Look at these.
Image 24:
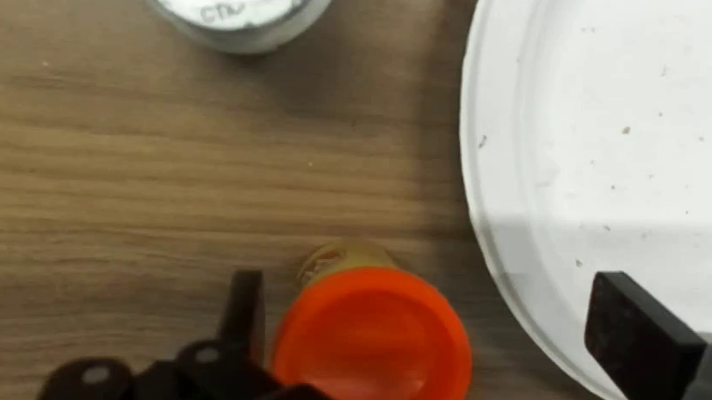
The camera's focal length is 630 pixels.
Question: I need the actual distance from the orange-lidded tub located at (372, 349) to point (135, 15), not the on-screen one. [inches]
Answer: 4.7

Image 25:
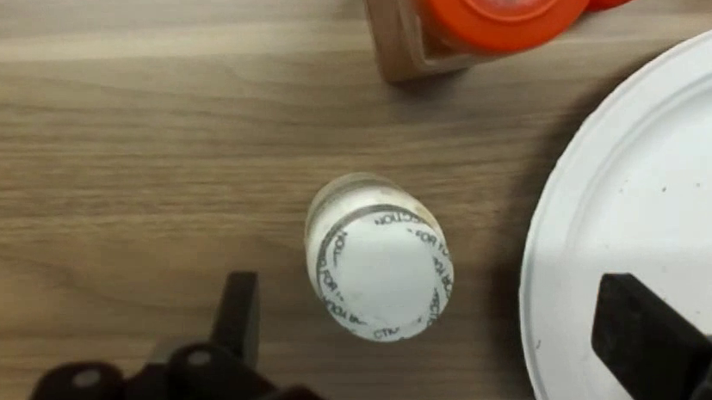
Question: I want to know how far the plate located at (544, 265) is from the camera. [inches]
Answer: 10.1

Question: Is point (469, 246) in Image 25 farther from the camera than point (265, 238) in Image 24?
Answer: Yes.

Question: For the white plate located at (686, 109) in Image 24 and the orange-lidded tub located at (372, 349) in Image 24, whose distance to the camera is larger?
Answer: white plate

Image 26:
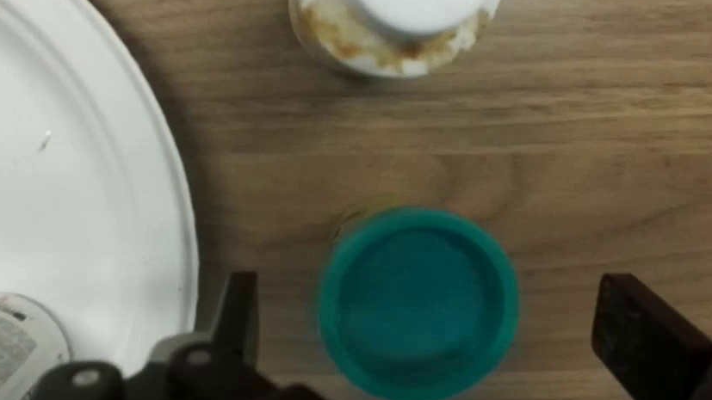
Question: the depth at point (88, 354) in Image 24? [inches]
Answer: 8.1

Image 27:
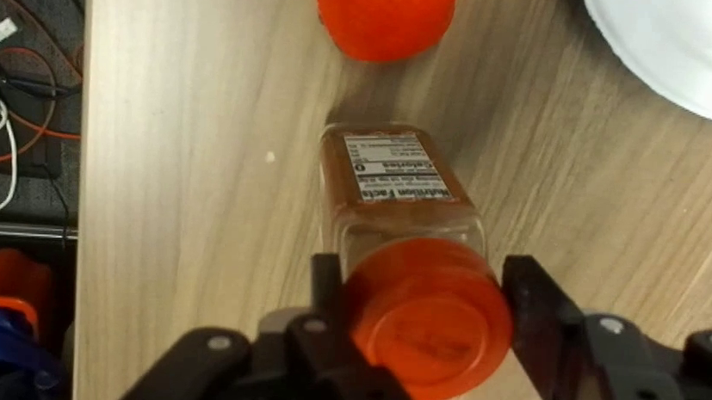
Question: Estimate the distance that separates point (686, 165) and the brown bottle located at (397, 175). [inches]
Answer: 5.9

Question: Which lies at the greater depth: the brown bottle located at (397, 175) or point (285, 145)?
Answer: point (285, 145)

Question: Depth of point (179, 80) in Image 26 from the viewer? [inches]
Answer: 7.6

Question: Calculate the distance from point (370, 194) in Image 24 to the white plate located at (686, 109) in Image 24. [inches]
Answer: 4.1

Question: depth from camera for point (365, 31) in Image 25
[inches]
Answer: 10.1

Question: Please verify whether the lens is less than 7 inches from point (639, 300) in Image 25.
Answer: Yes.

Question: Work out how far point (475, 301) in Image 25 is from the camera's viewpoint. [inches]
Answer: 10.8

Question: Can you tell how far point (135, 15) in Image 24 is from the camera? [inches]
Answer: 7.3

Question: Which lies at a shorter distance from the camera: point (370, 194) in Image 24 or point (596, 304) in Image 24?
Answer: point (596, 304) in Image 24

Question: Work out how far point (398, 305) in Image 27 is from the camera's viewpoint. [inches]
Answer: 6.0

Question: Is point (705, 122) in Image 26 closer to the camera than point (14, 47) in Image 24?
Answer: No.

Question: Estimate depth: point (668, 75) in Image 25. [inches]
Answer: 9.9

